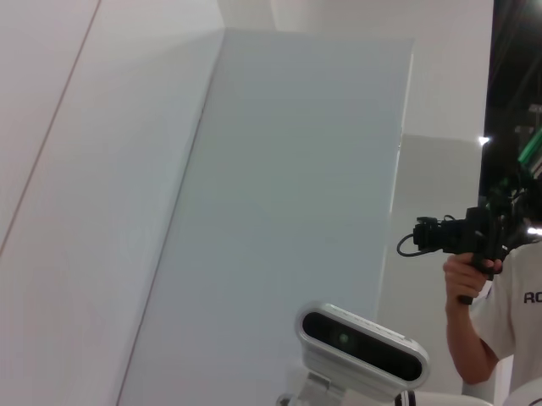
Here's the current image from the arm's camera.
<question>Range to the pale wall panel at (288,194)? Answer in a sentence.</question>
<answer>I'd estimate 921mm.</answer>
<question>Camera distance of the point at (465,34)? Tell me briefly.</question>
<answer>Depth: 2145mm.</answer>
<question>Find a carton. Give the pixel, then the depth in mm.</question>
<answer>I'd need a view that shows the carton, and this one doesn't.</answer>
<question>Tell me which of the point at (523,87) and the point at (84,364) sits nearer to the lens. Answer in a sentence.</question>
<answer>The point at (84,364) is nearer.</answer>
